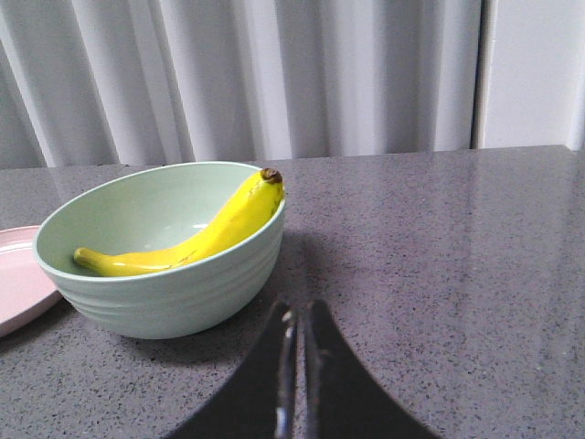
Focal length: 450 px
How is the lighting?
Bright and fairly even, with soft shadows

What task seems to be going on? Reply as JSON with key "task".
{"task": "possibly moving a banana into or out of a bowl"}

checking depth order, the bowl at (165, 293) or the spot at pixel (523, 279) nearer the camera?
The bowl at (165, 293)

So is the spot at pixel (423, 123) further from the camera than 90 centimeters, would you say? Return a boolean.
False

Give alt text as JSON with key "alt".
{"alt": "A yellow banana in a pale green bowl on a dark speckled surface, with part of a pink dish at the left and a pale ridged backdrop behind"}

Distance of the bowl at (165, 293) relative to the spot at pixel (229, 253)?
5 centimeters

